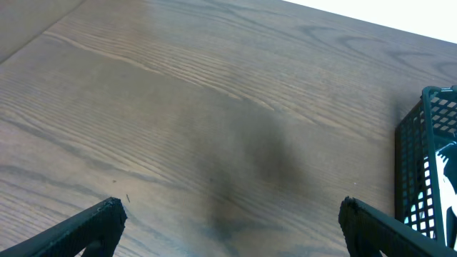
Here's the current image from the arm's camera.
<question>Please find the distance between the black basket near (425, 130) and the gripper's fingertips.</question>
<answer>13.4 in</answer>
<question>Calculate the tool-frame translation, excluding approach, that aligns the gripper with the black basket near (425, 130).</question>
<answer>right 10.4 in, then down 2.6 in</answer>
